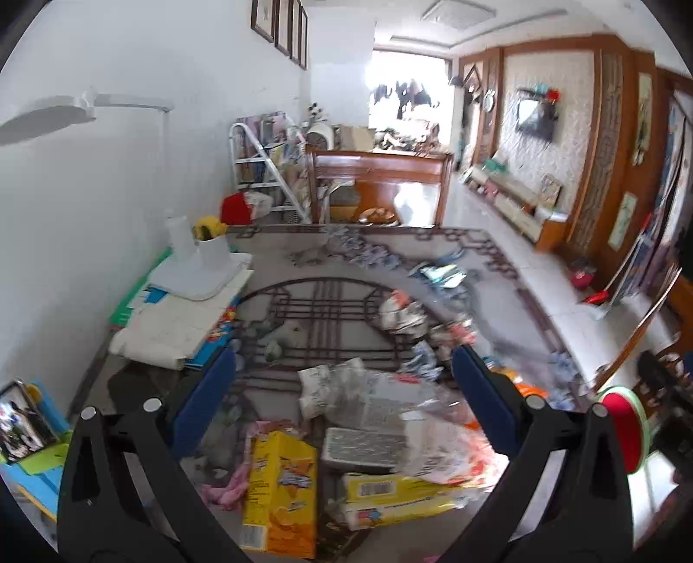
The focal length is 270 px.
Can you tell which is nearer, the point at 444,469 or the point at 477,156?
the point at 444,469

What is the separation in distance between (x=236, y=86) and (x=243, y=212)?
1.984 ft

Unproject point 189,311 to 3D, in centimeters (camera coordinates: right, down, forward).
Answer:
(-26.6, 6.9, 39.8)

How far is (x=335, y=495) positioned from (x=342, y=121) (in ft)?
12.483

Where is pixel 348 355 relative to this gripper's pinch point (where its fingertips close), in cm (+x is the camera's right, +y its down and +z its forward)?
(0.6, 8.8, 24.4)

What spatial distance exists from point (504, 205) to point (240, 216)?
285.7 centimetres

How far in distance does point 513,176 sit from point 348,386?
3743 mm

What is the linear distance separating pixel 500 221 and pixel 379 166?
8.636 feet

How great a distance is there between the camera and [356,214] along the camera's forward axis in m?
0.759

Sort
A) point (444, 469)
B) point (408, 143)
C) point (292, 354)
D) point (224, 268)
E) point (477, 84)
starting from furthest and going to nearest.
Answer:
point (408, 143)
point (477, 84)
point (224, 268)
point (292, 354)
point (444, 469)

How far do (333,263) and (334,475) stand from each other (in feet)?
1.364

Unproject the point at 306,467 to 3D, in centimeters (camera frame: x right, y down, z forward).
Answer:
(-3.8, 19.8, 21.4)

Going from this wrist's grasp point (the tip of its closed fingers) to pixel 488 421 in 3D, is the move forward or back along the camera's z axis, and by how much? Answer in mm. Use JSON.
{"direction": "back", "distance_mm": 57}

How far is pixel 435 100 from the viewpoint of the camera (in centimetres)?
425.9

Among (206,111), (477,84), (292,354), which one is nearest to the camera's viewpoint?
(292,354)

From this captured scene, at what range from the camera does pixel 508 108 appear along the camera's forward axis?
2.694 m

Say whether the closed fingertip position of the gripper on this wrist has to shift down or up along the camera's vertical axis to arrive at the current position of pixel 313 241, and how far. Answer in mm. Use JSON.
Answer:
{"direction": "up", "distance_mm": 109}

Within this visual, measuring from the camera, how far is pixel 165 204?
590mm

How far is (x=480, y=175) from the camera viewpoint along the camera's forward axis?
322.0 cm

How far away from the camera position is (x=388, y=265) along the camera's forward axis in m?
0.564

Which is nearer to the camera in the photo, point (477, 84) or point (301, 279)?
point (301, 279)

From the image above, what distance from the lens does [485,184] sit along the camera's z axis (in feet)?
10.053

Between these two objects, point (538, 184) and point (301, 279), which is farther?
point (538, 184)

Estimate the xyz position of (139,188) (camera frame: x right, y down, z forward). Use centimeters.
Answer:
(-48.4, -19.5, 46.8)

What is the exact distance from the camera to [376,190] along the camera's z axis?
0.725 meters

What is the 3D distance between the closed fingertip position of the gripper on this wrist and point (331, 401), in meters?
0.147

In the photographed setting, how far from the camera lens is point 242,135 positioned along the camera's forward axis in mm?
918
